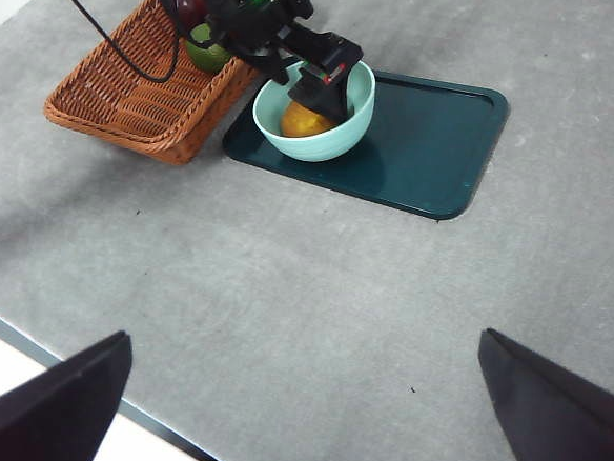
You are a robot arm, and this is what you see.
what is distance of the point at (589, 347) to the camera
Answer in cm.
34.5 cm
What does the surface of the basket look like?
It has a woven texture.
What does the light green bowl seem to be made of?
It could be plastic or ceramic, but the photo doesn't make it certain.
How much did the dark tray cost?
Can't tell from the photo.
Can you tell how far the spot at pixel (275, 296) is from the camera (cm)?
41.4 cm
